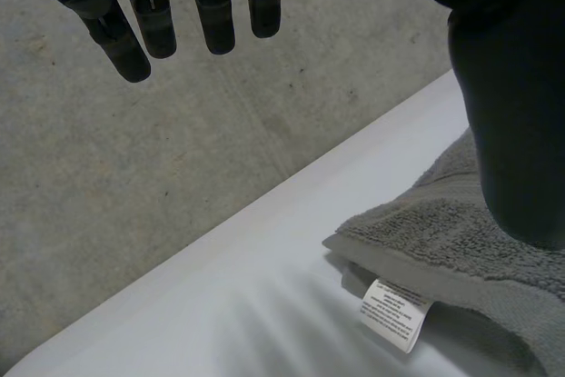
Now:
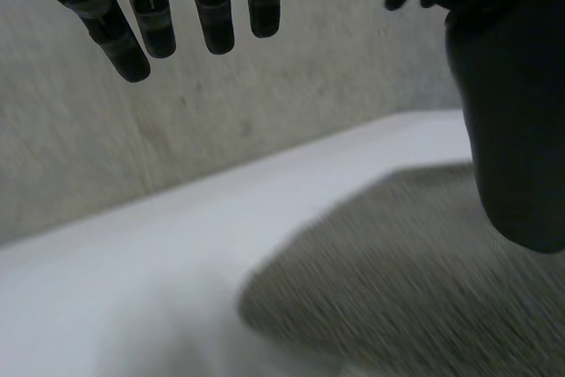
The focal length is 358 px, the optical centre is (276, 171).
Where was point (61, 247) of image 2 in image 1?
[239, 232]
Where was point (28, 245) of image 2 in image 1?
[207, 239]
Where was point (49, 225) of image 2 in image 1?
[214, 222]
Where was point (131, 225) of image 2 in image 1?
[289, 202]
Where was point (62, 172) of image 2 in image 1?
[212, 175]
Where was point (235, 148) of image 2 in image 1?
[347, 117]
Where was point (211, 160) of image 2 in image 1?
[328, 134]
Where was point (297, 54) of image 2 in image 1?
[381, 11]
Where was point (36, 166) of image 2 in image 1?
[193, 175]
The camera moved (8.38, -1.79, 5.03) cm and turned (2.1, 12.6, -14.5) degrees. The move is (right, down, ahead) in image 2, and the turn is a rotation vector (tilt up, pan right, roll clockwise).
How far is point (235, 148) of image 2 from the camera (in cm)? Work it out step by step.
Same point in image 1: (347, 117)
Lens distortion: small
Corrected for the turn = (347, 117) rotated by (-2.1, -12.6, 14.5) degrees = (277, 140)
Shift in x = 277 - 235 = 42 px
Pixels from centre = 277 - 276 = 1 px
Depth = (focal length · move right - pixels from centre · move ahead) / shift = (358 · 8.38 - 1 · 5.03) / 42 = (3000.04 - 5.03) / 42 = 2995.01 / 42 = 71.3 cm
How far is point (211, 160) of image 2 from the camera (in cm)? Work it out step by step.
Same point in image 1: (328, 134)
Lens distortion: small
Corrected for the turn = (328, 134) rotated by (-2.1, -12.6, 14.5) degrees = (256, 152)
Shift in x = 256 - 211 = 45 px
Pixels from centre = 256 - 276 = -20 px
Depth = (focal length · move right - pixels from centre · move ahead) / shift = (358 · 8.38 - (-20) · 5.03) / 45 = (3000.04 - (-100.6)) / 45 = 3100.64 / 45 = 68.9 cm
